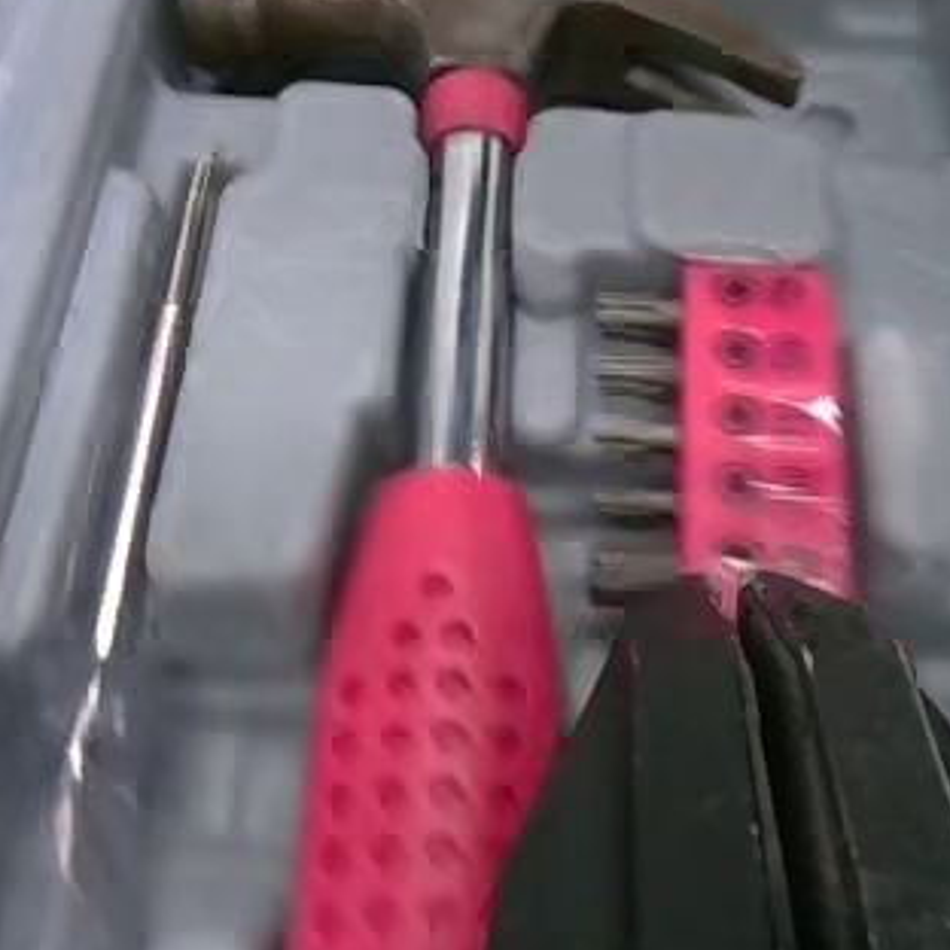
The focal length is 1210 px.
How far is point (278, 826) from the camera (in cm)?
10.8
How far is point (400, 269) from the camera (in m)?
0.123
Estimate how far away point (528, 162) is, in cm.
13.0
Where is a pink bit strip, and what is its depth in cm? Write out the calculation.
Location: (753, 418)
Edge pixels: (674, 429), (844, 429)
Apparent span = 844 − 674 = 170 px
Real span ≈ 1.7 cm
Depth = focal length × real span ÷ apparent span = 1210 × 1.7 ÷ 170 = 12.1 cm
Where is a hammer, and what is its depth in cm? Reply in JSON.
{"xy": [427, 525], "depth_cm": 10.7}
